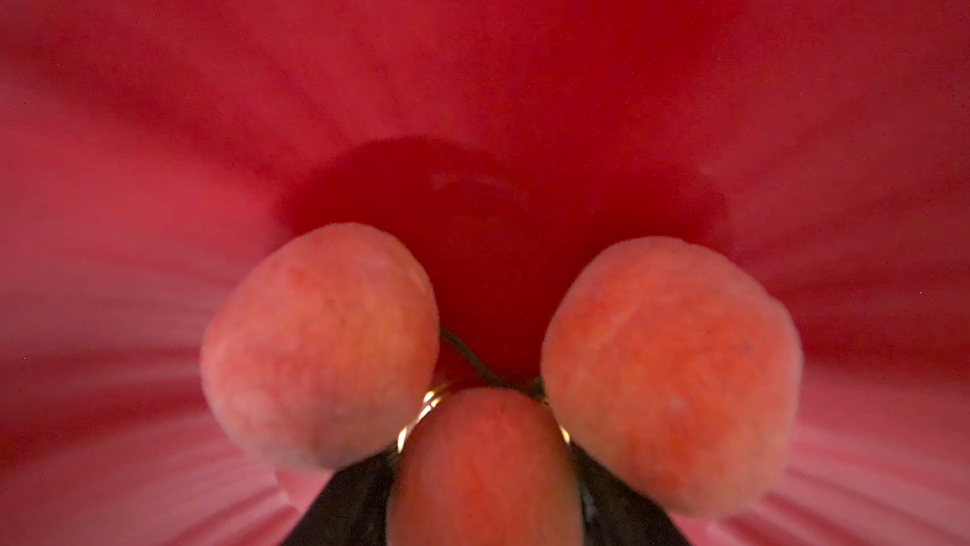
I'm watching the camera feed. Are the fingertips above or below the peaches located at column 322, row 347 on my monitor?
Below
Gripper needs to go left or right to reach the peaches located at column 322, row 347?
Left
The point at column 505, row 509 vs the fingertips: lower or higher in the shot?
Lower
